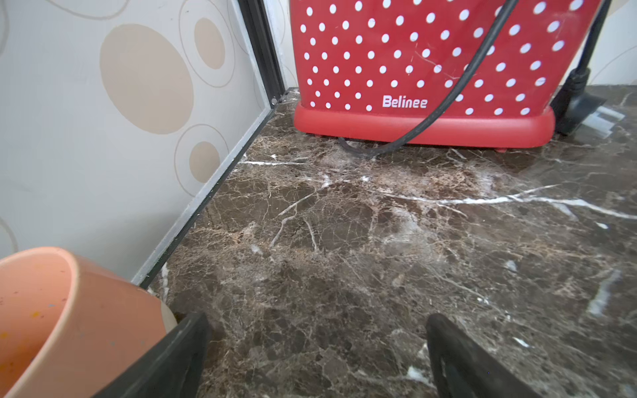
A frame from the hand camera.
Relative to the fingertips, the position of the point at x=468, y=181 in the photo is higher.
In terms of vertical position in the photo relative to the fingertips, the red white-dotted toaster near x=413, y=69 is further up.
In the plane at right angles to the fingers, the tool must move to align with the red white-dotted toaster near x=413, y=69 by 3.6 in right and 3.8 in up.
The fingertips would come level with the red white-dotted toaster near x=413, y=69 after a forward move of 6.8 in.
